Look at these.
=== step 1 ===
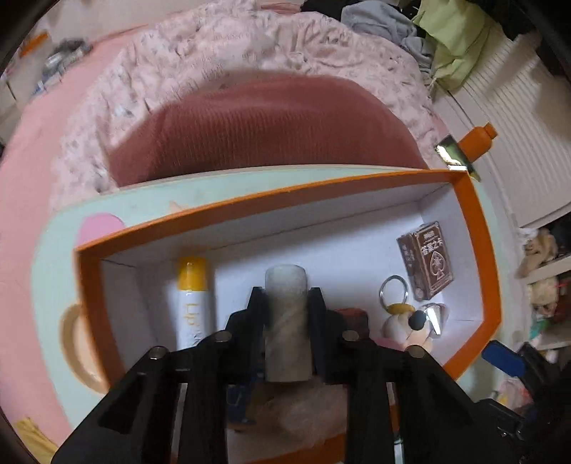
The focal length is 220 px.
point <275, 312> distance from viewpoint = 11.0 centimetres
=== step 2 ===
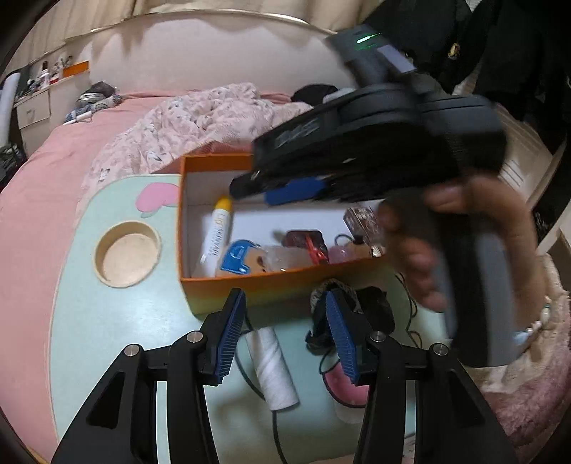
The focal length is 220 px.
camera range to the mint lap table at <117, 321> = 13.4 centimetres
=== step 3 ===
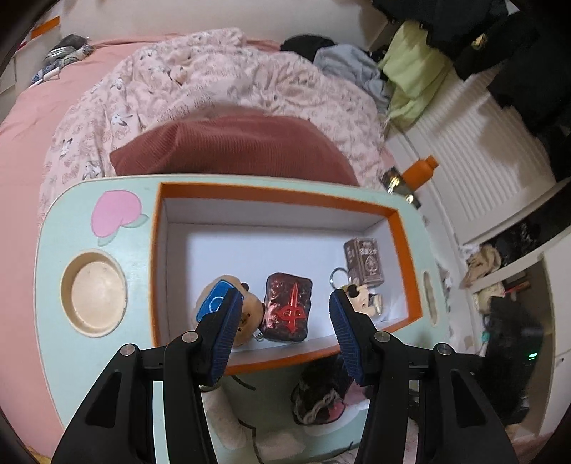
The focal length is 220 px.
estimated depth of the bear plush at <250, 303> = 16.4 centimetres
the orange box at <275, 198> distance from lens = 18.5 centimetres
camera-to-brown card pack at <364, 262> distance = 23.3 centimetres
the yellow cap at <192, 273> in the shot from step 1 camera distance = 11.9 centimetres
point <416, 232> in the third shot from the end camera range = 14.6 centimetres
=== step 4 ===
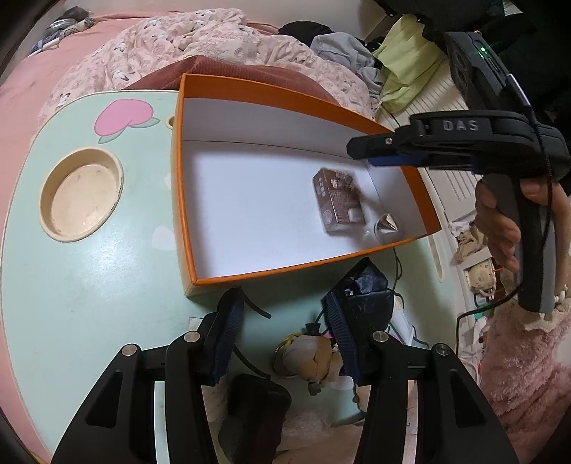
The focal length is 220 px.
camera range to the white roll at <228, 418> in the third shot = 14.1 centimetres
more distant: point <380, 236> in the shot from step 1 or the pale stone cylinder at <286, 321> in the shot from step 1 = point <380, 236> in the shot from step 1
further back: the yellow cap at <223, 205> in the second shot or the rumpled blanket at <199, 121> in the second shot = the rumpled blanket
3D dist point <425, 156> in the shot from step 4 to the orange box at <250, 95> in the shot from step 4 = 15.2 centimetres
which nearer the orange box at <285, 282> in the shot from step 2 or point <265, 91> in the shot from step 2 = the orange box at <285, 282> in the shot from step 2
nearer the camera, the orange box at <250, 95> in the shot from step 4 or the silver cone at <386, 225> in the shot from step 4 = the orange box
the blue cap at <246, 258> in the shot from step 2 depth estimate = 17.2 centimetres
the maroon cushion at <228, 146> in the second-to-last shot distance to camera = 22.3 centimetres
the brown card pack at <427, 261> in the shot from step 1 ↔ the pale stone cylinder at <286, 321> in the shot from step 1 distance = 11.8 centimetres
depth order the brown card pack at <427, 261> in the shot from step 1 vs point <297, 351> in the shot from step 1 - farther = the brown card pack at <427, 261> in the shot from step 1
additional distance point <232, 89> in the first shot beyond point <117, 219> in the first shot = 5.2 centimetres
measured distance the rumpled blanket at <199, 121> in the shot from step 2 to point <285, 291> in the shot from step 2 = 75.1 centimetres
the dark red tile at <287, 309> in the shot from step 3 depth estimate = 17.5 centimetres
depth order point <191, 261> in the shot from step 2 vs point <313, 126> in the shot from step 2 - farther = point <191, 261> in the shot from step 2
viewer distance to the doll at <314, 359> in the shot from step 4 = 11.3 centimetres
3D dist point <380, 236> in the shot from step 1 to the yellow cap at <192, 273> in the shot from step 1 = 13.7 centimetres
